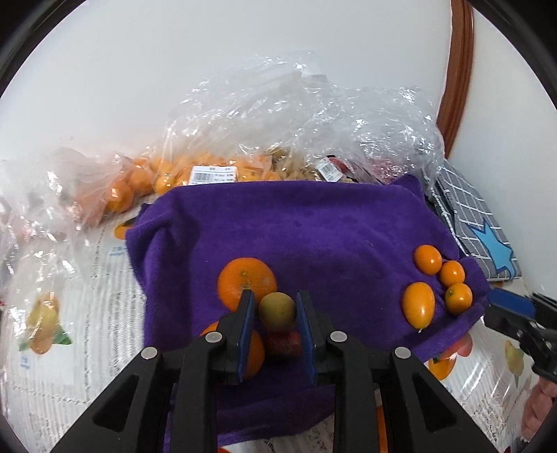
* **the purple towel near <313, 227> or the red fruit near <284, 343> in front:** red fruit
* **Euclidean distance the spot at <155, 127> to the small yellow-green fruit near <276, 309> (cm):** 30.4
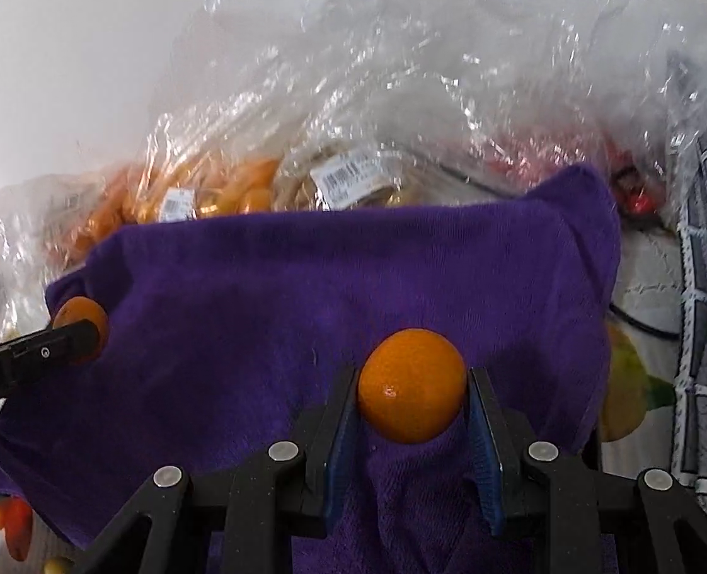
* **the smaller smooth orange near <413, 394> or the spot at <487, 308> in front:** smaller smooth orange near <413, 394>
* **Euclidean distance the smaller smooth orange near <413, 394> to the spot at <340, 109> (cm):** 22.2
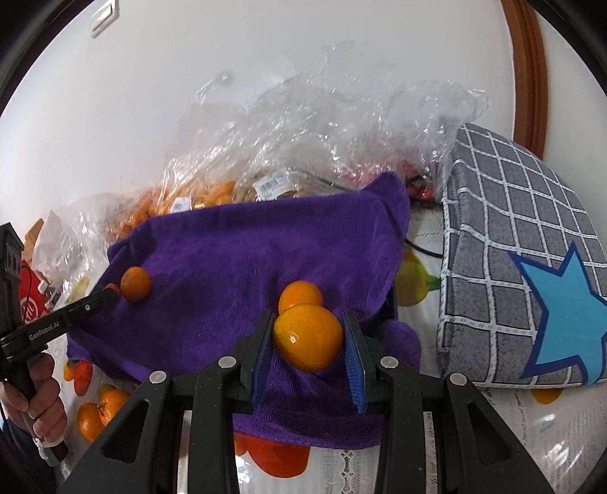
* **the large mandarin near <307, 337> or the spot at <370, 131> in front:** large mandarin near <307, 337>
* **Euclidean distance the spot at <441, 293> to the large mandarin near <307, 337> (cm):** 11.2
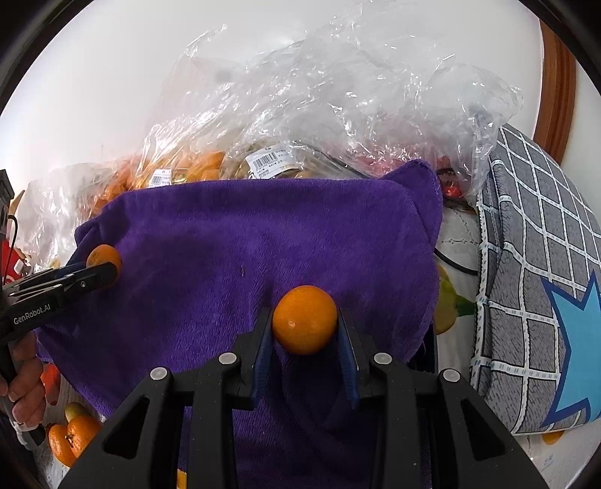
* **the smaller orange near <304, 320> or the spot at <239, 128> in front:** smaller orange near <304, 320>
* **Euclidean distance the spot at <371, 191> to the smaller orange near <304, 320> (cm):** 11.9
